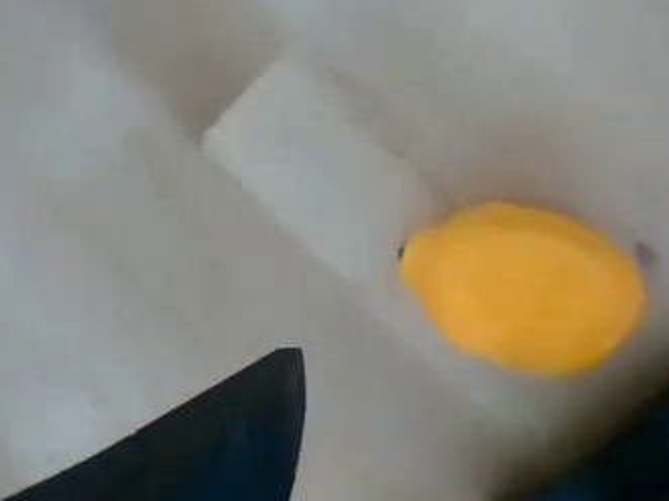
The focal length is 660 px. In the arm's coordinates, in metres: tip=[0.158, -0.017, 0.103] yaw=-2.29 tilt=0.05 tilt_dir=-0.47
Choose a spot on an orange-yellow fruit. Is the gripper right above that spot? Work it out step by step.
Orange-yellow fruit: pixel (523, 290)
Where the gripper would land: (475, 241)
Offset right in the image ≈ 0.013 m
Offset up in the image ≈ -0.012 m
Image right, in the arm's axes = (cos(yaw), sin(yaw)) = (cos(-2.29), sin(-2.29)) = (-0.659, -0.752)
Image up, in the arm's axes = (-sin(yaw), cos(yaw)) = (0.752, -0.659)
Move = offset right × image right + offset up × image up = 0.013 × (-0.659, -0.752) + (-0.012) × (0.752, -0.659) = (-0.018, -0.002) m
Target = tip + move = (0.158, -0.017) + (-0.018, -0.002) = (0.140, -0.019) m
Length of the move = √((-0.018)² + (-0.002)²) = 0.018 m
Lined up (within 0.02 m)? 0.018 < 0.02, so yes
